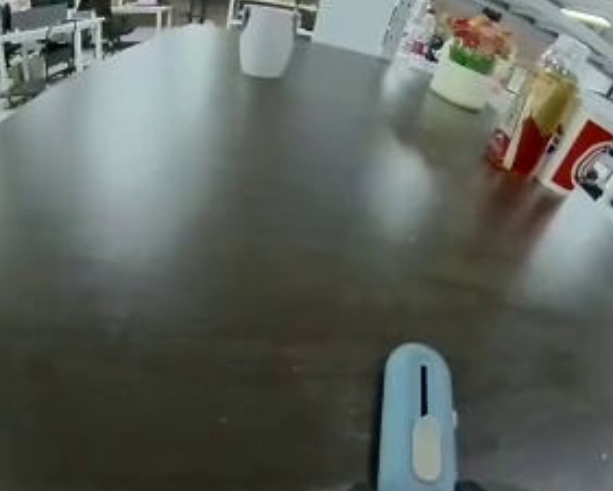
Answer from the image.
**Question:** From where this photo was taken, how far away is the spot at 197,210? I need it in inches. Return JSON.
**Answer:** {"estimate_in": 8}

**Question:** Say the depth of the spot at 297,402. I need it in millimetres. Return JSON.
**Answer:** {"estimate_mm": 120}

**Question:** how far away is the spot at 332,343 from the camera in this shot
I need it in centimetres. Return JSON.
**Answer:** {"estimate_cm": 14}

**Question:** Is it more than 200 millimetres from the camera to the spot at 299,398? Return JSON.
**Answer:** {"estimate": false}

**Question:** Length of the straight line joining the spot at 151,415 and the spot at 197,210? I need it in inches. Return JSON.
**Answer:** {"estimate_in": 5}

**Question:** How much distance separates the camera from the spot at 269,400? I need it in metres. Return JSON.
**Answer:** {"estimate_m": 0.12}

